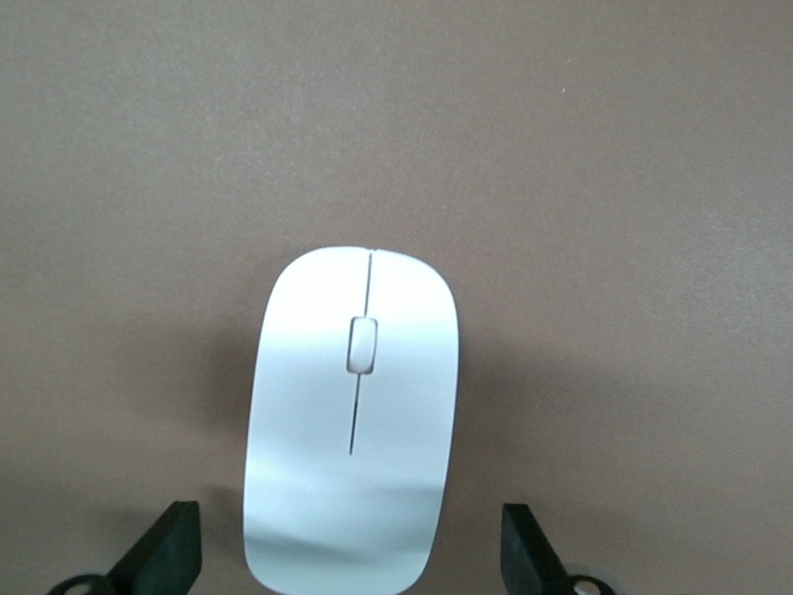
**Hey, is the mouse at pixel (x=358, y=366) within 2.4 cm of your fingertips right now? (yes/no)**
No.

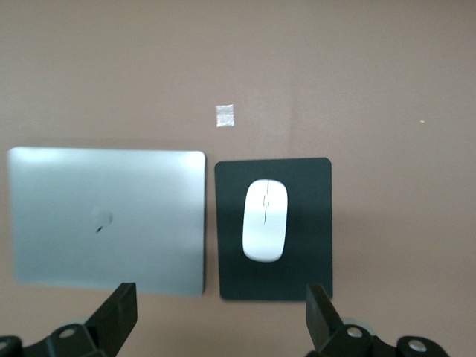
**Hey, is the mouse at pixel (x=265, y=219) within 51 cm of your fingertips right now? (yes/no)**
Yes.

